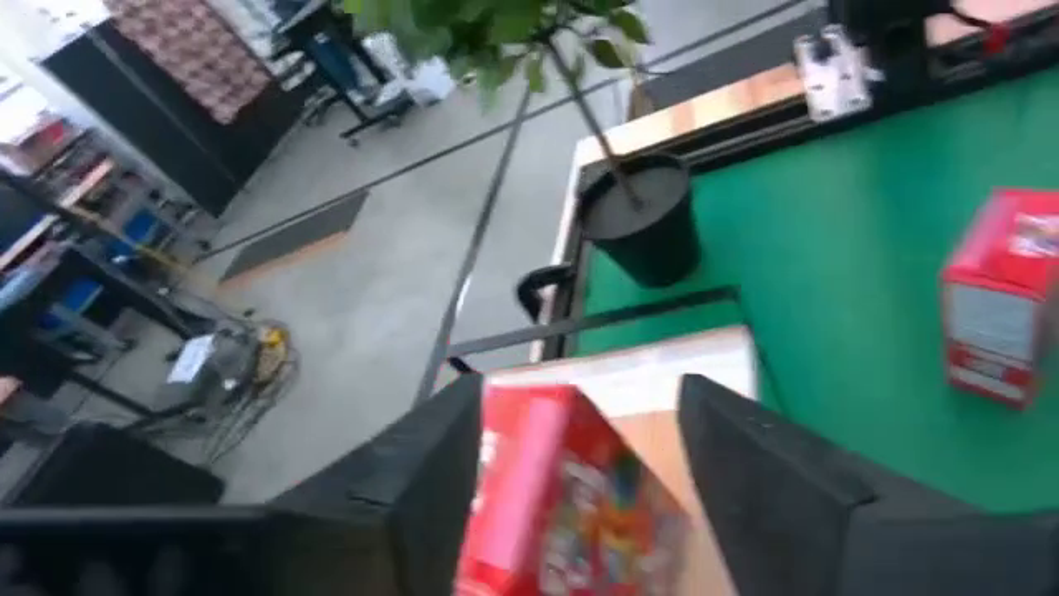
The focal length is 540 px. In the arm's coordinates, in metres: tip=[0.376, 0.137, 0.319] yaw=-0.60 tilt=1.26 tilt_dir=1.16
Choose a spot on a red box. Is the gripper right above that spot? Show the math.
Red box: at (998, 275)
Where the gripper would land: below the picture
Error right in the picture ≈ 0.157 m
Error up in the picture ≈ 0.148 m
Picture right, in the arm's axes = (cos(yaw), sin(yaw)) = (cos(-0.60), sin(-0.60)) = (0.825, -0.565)
Picture up, in the arm's axes = (-sin(yaw), cos(yaw)) = (0.565, 0.825)
Move = error right * picture right + error up * picture up = 0.157 * (0.825, -0.565) + 0.148 * (0.565, 0.825) = (0.213, 0.033) m
Goal = tip + move = (0.376, 0.137) + (0.213, 0.033) = (0.589, 0.170) m
Distance to move = sqrt(0.213^2 + 0.033^2) = 0.216 m
Lined up (within 0.02 m)? 0.216 >= 0.02, so no
